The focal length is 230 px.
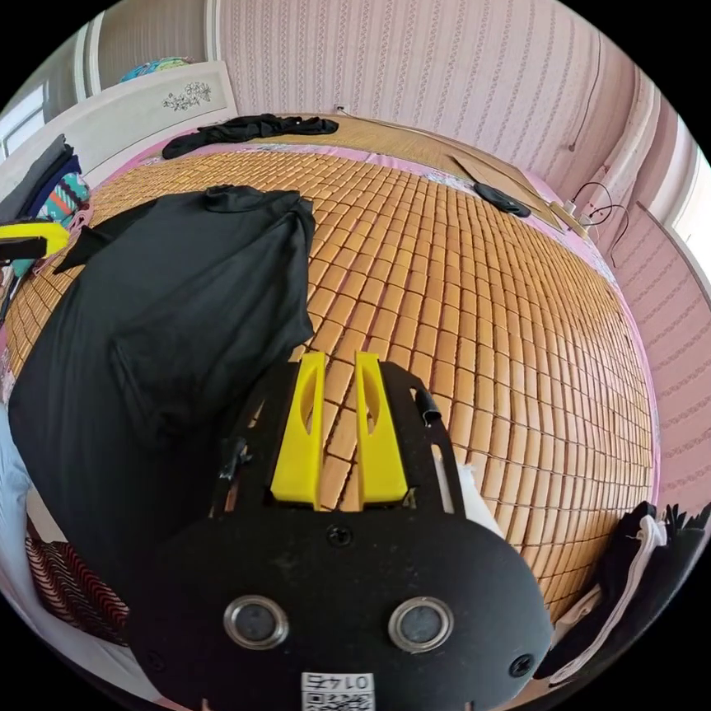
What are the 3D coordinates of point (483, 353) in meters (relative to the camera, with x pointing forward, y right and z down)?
(0.254, 0.153, -0.003)

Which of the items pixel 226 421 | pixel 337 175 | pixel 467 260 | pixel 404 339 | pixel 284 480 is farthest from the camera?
pixel 337 175

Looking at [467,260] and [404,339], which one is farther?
[467,260]

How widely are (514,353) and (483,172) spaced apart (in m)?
0.88

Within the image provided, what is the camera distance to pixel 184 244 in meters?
0.29

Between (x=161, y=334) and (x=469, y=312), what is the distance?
38.3 cm

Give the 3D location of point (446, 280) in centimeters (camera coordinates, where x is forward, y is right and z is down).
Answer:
(30.6, 13.1, -10.6)

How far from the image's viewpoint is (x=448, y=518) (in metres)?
0.05

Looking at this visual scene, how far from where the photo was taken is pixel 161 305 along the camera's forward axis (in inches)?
8.92

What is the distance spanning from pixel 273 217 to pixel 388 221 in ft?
0.65

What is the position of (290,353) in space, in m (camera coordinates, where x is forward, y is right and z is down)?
(0.219, -0.063, -0.002)

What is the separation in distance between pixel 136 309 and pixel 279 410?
1.009 feet

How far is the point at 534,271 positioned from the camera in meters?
0.37

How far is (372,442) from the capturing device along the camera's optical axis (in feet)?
0.24

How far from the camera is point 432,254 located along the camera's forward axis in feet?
1.09

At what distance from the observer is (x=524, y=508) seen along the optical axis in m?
0.17

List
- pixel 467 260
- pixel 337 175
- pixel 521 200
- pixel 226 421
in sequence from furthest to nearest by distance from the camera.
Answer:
pixel 521 200, pixel 337 175, pixel 467 260, pixel 226 421

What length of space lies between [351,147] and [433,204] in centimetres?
46.3

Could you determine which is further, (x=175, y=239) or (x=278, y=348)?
(x=175, y=239)

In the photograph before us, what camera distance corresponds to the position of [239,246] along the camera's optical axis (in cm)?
29.2

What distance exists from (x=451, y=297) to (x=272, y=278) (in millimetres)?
232

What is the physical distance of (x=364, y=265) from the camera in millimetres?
296

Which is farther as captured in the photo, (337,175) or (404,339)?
(337,175)
